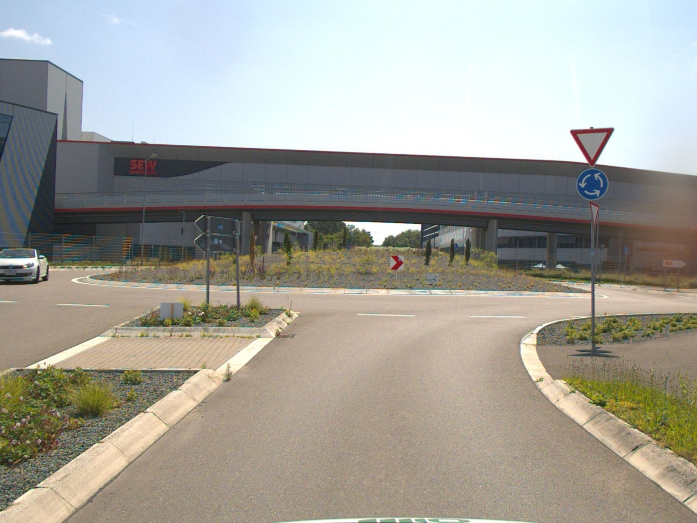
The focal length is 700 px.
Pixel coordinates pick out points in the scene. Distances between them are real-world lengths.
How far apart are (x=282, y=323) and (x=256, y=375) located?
5413 mm

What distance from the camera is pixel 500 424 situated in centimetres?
648

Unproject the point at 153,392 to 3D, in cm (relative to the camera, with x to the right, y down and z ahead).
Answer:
(-200, 128, 733)

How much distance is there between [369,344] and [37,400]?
254 inches

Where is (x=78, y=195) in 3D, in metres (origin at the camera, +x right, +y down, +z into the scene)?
(-26.87, -6.23, 71.06)

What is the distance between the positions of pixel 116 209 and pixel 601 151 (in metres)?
63.8

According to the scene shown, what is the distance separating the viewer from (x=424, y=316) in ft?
57.4

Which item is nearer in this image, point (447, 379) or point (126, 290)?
point (447, 379)

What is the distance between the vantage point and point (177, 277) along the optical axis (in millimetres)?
30217

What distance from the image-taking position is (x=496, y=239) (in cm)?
7041

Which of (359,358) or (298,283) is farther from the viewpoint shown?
(298,283)

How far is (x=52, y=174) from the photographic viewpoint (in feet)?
228

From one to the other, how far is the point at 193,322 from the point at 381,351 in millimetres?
4221

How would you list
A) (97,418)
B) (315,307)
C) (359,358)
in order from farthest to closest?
(315,307)
(359,358)
(97,418)

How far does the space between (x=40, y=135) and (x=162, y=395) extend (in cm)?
6806

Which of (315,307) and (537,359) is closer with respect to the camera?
(537,359)

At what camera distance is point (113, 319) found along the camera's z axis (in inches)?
601

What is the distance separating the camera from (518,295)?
1020 inches

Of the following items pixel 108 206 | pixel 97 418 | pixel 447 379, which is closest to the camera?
pixel 97 418

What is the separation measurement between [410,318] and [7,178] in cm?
5893

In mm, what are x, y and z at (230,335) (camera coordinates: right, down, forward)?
(-2121, 1264, 12722)

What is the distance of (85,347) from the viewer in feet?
37.0

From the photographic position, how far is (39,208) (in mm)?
68327
